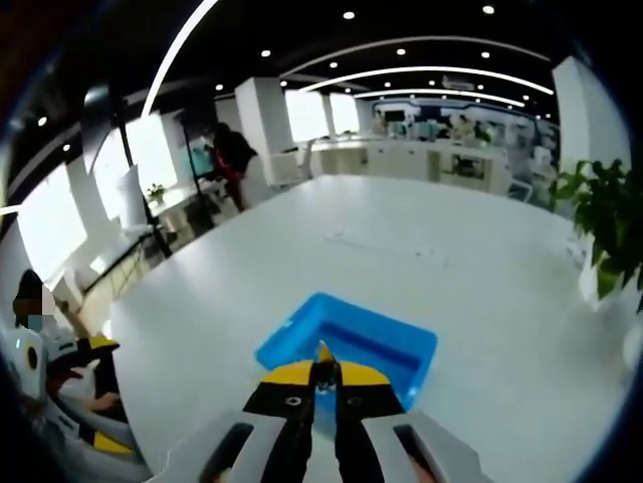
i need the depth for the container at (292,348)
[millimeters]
256 millimeters

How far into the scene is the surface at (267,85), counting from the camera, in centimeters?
272.1 centimeters

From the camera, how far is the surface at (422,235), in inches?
18.1 inches

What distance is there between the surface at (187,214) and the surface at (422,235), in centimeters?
272.9 centimeters

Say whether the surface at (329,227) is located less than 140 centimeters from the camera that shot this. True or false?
True

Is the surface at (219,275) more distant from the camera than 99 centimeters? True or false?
False

